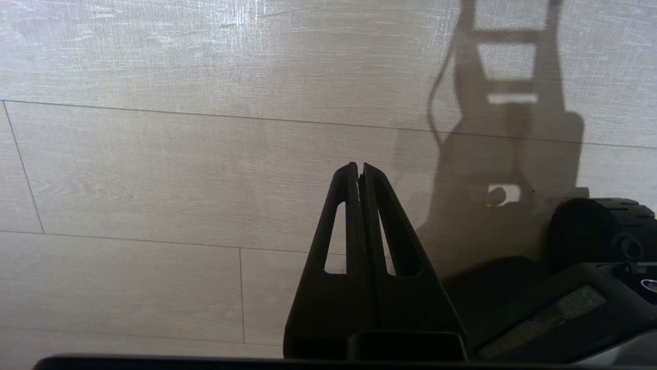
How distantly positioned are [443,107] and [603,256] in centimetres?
26.1

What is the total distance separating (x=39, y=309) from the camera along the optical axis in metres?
0.564

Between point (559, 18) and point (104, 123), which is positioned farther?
point (104, 123)

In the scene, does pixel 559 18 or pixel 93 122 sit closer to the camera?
pixel 559 18

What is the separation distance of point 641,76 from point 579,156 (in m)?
0.111

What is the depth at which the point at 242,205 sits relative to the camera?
47.5 centimetres

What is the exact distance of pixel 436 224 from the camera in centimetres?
48.4

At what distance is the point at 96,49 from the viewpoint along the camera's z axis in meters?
0.399

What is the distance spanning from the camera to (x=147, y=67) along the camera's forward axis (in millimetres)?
406

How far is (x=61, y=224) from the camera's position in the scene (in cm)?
49.7

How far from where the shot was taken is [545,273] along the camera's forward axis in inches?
19.00

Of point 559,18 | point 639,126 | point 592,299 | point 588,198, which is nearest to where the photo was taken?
point 592,299

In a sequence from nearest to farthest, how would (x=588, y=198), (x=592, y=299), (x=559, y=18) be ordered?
1. (x=592, y=299)
2. (x=559, y=18)
3. (x=588, y=198)

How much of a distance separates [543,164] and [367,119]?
248 mm

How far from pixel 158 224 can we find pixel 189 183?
0.281 ft

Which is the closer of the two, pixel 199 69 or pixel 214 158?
pixel 199 69

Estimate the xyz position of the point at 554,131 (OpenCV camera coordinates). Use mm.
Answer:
(292, -73, 431)

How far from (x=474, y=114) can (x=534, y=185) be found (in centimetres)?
13.7

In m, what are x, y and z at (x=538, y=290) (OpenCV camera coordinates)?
(0.200, 0.098, 0.318)

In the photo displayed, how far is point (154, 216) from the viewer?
0.486m

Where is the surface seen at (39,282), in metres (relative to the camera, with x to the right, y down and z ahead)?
(-0.476, 0.155, 0.542)

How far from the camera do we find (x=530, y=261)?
497 millimetres

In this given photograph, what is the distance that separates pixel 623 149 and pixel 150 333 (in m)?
0.777
